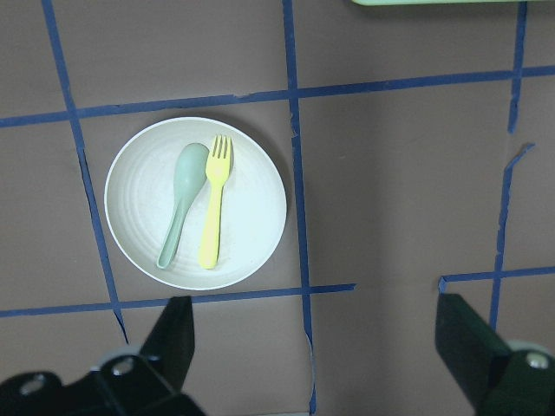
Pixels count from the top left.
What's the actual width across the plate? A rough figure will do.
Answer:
0.20 meters
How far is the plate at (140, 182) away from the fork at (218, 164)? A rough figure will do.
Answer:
0.10 meters
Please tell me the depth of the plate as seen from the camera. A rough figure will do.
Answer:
0.46 meters
